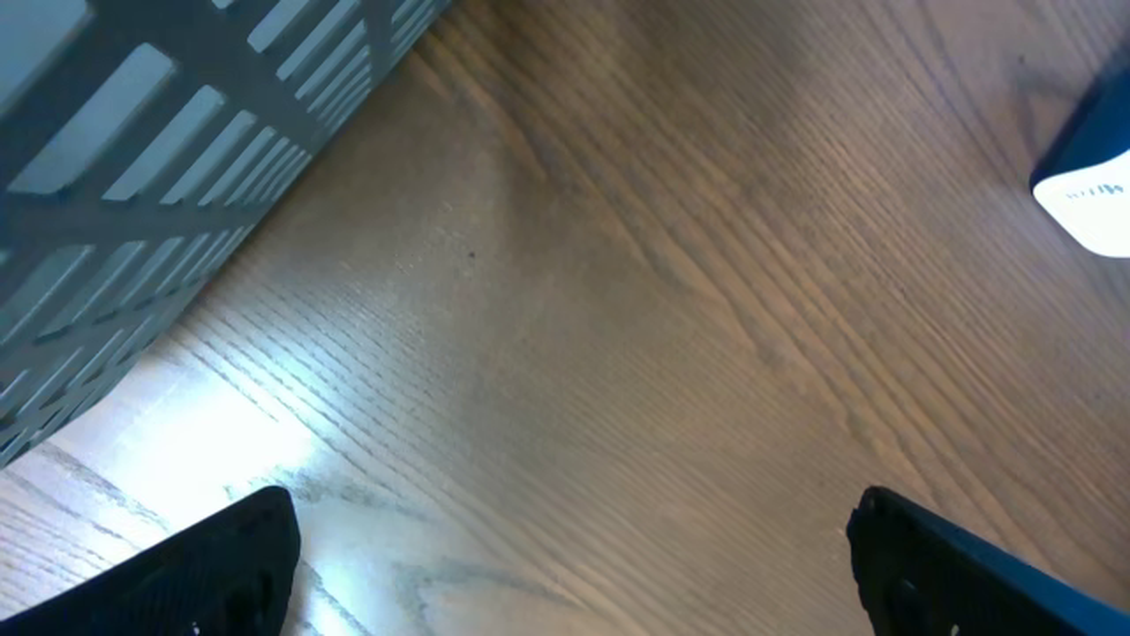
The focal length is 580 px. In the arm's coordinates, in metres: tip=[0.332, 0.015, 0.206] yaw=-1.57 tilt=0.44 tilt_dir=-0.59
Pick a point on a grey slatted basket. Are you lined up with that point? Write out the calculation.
Grey slatted basket: pixel (179, 99)
Where the gripper would land: (462, 343)
Error right in the picture ≈ -0.068 m
Error up in the picture ≈ 0.074 m
Picture right, in the arm's axes = (cos(yaw), sin(yaw)) = (cos(-1.57), sin(-1.57)) = (0.001, -1.000)
Picture up, in the arm's axes = (-sin(yaw), cos(yaw)) = (1.000, 0.001)
Move = error right · picture right + error up · picture up = -0.068 · (0.001, -1.000) + 0.074 · (1.000, 0.001) = (0.074, 0.068) m
Target = tip + move = (0.332, 0.015) + (0.074, 0.068) = (0.406, 0.083) m
Length of the move = √(0.074² + 0.068²) = 0.100 m
Lined up (within 0.02 m)? 0.100 ≥ 0.02, so no
